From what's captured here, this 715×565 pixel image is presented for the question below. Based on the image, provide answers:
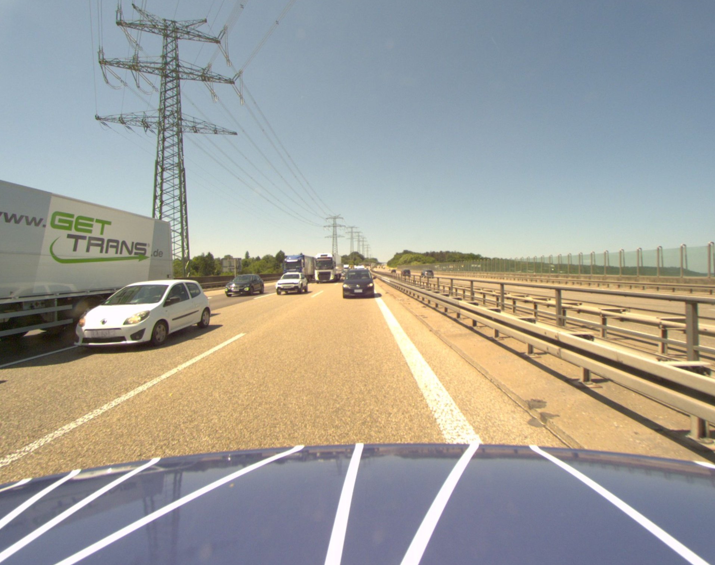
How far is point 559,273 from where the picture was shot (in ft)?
135

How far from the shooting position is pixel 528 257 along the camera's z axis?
49.3 m

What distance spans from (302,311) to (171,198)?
75.0 m

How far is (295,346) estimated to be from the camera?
303 inches

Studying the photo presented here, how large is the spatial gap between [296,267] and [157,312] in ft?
123

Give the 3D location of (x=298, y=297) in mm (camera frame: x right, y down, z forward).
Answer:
(-3888, 949, 22269)

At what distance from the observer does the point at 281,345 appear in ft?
25.9

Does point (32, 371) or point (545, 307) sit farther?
point (545, 307)

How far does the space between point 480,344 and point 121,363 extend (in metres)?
7.24

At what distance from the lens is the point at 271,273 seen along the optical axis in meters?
61.2

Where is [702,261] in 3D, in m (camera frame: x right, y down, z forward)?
(24.42, -1.51, 23.85)

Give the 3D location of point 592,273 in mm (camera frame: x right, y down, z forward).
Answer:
(24599, -911, 35286)

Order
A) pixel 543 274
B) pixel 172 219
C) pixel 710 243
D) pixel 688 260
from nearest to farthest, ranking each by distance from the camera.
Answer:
pixel 710 243 < pixel 688 260 < pixel 543 274 < pixel 172 219

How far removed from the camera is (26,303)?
7385 millimetres

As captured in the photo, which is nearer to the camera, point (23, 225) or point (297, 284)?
point (23, 225)

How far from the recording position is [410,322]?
1035 centimetres

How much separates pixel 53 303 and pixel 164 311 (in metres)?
2.72

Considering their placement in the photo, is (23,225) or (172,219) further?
(172,219)

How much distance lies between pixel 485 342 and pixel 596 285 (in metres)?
35.0

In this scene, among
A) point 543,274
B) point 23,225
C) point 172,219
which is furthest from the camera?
point 172,219

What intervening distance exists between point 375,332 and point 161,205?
80864mm

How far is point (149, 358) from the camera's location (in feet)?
23.3

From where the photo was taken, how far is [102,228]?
9.66m
